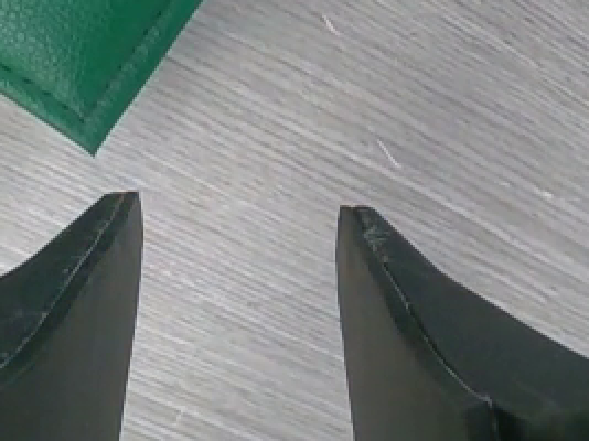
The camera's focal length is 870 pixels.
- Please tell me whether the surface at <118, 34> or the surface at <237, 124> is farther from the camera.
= surface at <237, 124>
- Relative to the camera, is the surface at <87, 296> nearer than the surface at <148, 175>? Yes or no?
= Yes
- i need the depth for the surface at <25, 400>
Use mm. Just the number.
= 77
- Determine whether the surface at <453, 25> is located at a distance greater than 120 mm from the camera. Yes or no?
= Yes
